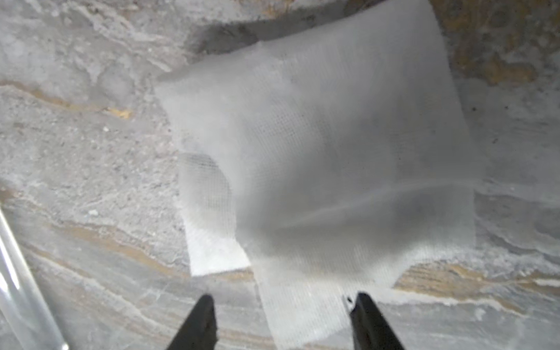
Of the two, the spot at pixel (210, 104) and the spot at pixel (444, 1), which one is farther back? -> The spot at pixel (210, 104)
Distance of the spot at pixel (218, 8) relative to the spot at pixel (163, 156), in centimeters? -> 5.4 centimeters
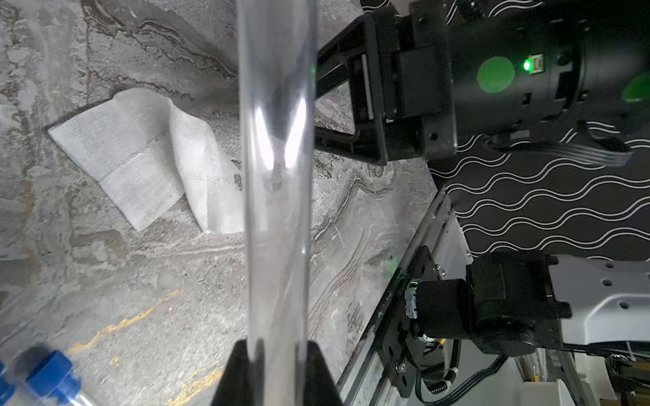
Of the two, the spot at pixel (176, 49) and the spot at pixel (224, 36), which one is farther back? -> The spot at pixel (224, 36)
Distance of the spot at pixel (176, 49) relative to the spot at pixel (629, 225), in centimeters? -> 68.0 centimeters
